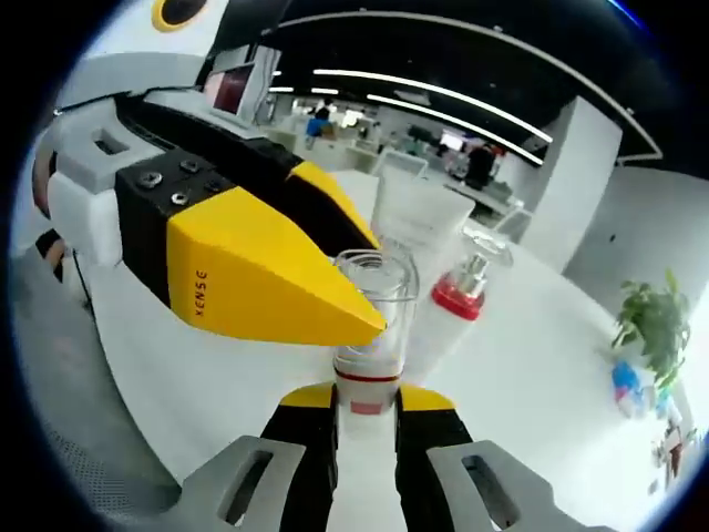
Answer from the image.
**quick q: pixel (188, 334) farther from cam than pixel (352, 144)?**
no

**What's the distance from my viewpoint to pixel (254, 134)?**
About 0.07 m from the camera.

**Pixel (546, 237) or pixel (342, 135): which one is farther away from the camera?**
That's pixel (342, 135).

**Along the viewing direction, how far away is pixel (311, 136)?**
Roughly 2.43 m from the viewpoint.

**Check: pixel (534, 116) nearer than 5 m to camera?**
yes

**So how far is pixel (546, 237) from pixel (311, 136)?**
~3.09 m

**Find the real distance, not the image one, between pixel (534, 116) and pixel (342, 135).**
That's roughly 3.48 m.

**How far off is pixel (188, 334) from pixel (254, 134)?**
Somewhere around 0.22 m.

